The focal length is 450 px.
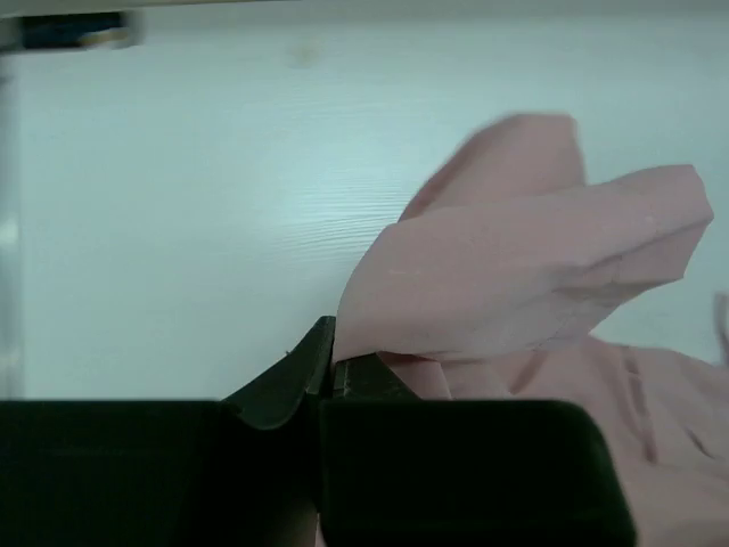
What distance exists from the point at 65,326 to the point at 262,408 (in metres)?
0.392

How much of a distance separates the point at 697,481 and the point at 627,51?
0.383 meters

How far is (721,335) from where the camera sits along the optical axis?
0.406 m

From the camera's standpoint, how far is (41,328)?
38.5 cm

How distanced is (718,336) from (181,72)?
1.784 feet

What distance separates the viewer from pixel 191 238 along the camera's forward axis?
1.287ft

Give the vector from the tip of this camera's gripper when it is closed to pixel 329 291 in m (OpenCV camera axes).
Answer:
(-0.018, -0.005, 0.245)

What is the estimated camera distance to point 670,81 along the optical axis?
41.2cm

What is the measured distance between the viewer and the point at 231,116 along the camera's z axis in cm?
39.7

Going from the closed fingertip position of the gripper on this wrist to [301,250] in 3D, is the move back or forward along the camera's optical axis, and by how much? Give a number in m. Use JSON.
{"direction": "forward", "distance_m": 0.246}

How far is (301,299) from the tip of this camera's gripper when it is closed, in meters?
0.248

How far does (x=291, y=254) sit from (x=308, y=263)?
0.017 meters

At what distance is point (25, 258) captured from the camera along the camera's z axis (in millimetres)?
388

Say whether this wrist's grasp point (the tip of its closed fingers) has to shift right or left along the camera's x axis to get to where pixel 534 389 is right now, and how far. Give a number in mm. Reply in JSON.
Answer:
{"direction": "right", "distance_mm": 157}

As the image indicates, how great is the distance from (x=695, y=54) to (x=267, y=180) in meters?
0.414

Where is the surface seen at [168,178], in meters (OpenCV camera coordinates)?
(-0.166, -0.088, 0.394)

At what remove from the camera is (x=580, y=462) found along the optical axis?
0.031 meters

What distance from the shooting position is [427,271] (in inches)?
4.78

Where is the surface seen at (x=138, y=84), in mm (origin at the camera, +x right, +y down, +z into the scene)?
(-194, -172, 396)

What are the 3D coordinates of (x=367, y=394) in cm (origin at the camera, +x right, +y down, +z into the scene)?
(0.2, 2.2, 8.3)

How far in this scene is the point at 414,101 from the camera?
15.86 inches

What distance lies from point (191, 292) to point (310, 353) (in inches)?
12.28
